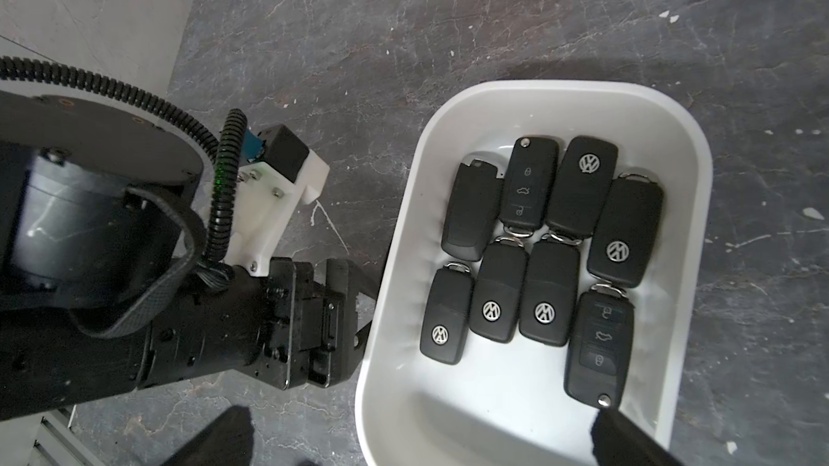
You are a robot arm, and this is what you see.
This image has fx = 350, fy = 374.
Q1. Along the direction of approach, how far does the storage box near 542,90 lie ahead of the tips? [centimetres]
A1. 16.1

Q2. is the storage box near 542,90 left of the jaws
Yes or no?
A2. no

